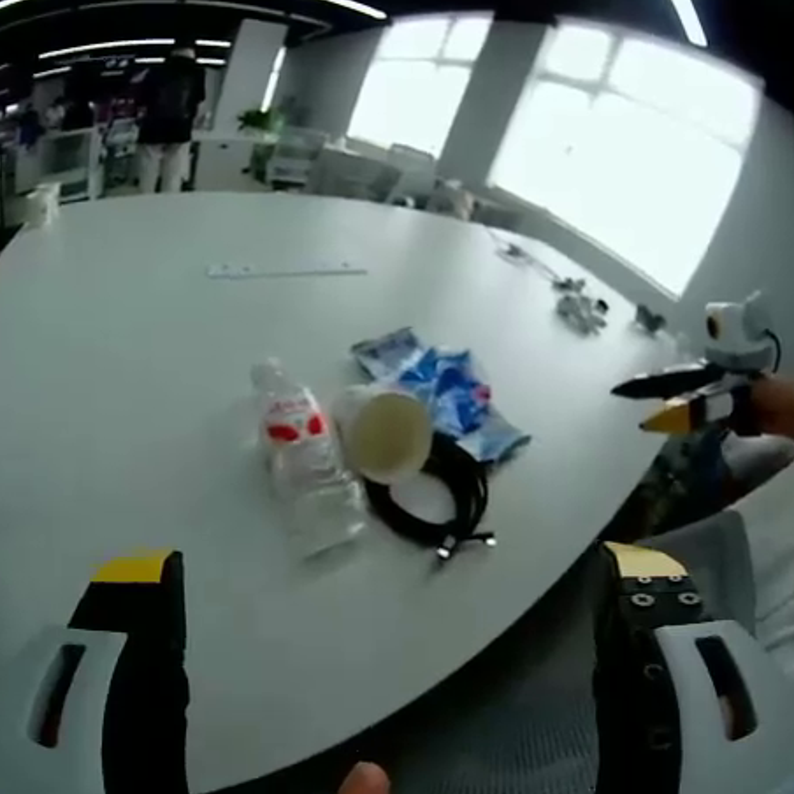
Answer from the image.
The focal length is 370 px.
Operator: will need to grip the white paper cup at (383, 424), how wide is it
[inches] Return JSON.
Robot: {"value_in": 2.8}
Operator: At what distance from the camera does the white paper cup at (383, 424) appear in inches? Return JSON.
Robot: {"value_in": 10.7}
